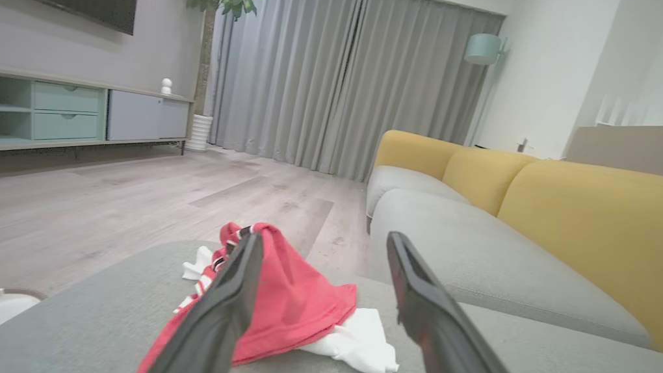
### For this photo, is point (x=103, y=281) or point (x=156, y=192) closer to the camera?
Point (x=103, y=281).

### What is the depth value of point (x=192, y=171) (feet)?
7.9 ft.

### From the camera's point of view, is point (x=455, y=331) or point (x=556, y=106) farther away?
Point (x=556, y=106).

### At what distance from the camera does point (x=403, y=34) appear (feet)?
11.8 ft.

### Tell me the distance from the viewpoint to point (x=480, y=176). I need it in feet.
6.6 ft.

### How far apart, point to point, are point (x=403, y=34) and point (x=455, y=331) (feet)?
13.0 ft.

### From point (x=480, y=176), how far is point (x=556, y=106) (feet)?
2.0 ft.

